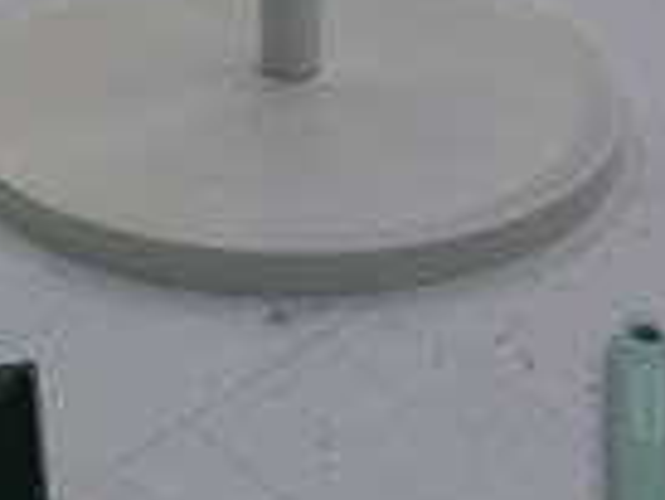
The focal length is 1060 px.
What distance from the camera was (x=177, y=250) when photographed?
0.26 metres

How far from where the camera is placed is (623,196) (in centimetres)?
30.4

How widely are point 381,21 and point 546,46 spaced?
57 mm

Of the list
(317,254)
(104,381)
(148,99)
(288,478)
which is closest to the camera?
(288,478)

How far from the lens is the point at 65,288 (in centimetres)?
25.6

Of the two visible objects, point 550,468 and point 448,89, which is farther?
point 448,89

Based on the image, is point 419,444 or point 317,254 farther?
point 317,254

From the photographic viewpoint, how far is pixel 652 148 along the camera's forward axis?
1.087 ft

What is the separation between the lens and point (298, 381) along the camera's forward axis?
232 millimetres

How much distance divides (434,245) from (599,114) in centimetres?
9.4

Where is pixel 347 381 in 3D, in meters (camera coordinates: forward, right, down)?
(0.232, 0.003, 0.029)

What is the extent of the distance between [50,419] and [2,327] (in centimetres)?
3.5

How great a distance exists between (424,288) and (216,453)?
7.5cm

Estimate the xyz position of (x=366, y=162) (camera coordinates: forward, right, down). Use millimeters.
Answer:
(291, 9, -23)

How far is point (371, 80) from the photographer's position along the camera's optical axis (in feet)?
1.10

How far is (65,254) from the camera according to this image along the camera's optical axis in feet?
0.88

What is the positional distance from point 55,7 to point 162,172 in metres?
0.12

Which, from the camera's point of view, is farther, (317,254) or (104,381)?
(317,254)

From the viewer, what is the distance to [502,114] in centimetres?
32.2

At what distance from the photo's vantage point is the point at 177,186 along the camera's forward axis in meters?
0.28

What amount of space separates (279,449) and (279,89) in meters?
0.14

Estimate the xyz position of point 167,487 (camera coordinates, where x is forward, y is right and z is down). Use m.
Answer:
(0.204, -0.032, 0.047)

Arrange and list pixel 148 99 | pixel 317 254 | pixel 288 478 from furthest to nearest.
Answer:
pixel 148 99, pixel 317 254, pixel 288 478
